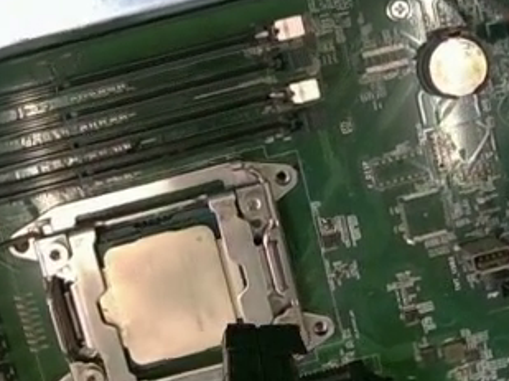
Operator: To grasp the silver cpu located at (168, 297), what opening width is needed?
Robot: About 1.8 in.
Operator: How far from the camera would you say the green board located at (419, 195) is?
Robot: Its depth is about 9.1 in.
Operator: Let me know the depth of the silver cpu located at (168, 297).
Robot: Looks like 8.8 in.
